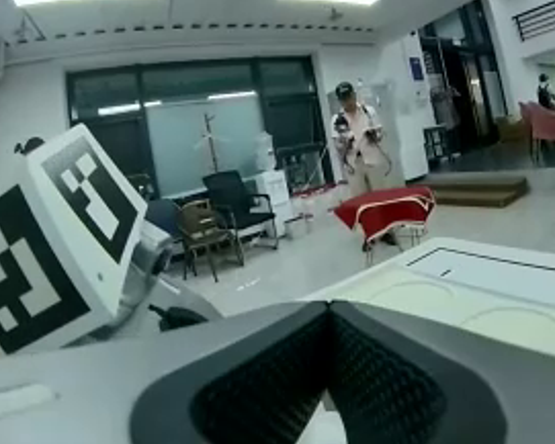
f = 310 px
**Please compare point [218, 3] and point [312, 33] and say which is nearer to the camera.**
point [218, 3]

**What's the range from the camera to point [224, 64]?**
384 centimeters

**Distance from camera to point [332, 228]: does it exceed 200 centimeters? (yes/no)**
yes

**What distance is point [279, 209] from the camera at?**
366 centimeters

